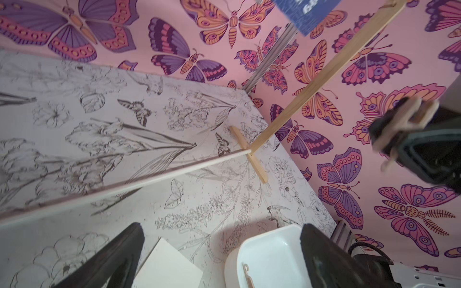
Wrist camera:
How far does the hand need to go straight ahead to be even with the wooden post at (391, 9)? 28.5 centimeters from the fingertips.
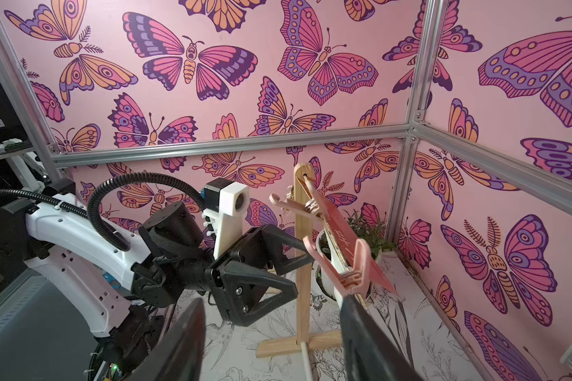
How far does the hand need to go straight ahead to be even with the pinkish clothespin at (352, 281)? 5.5 centimeters from the fingertips.
